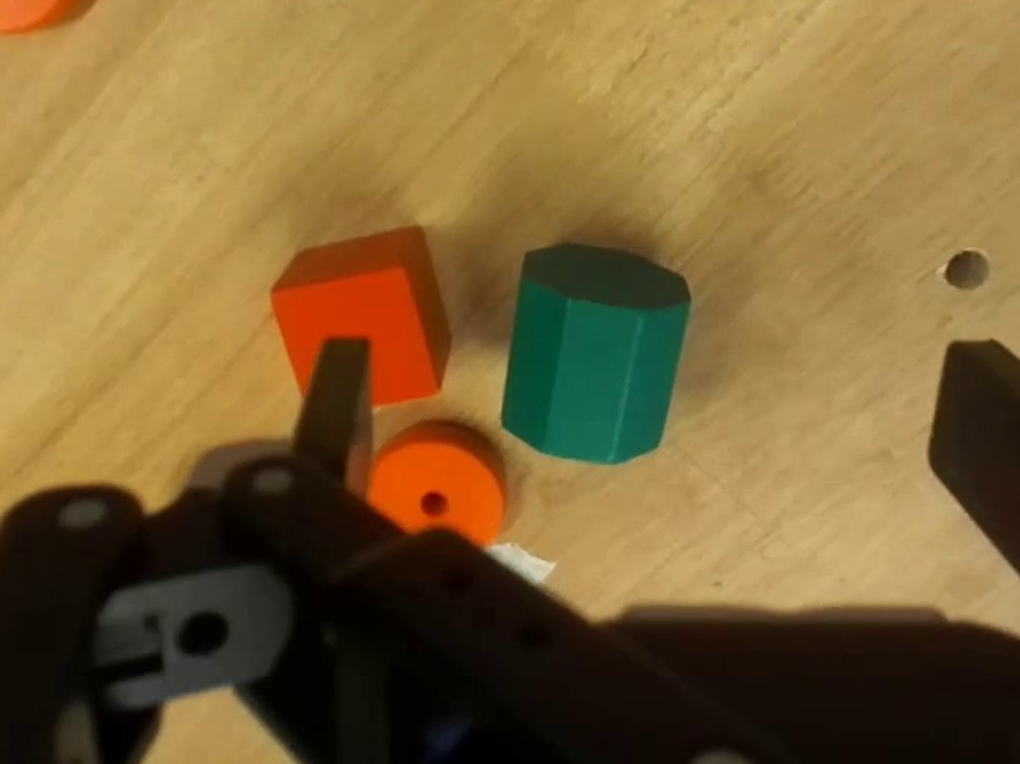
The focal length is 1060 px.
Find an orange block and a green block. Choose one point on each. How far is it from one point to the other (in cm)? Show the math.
Orange block: at (356, 289), depth ≈ 23.3 cm
Green block: at (600, 315), depth ≈ 22.0 cm
Offset across the image ≈ 5.2 cm
Depth offset = 23.3 − 22.0 = 1.3 cm
Distance = √(offset across the image² + depth offset²) = √(5.2² + 1.3²) = 5.4 cm
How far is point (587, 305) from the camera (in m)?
0.220
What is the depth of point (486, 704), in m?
0.079
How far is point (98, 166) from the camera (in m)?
0.260
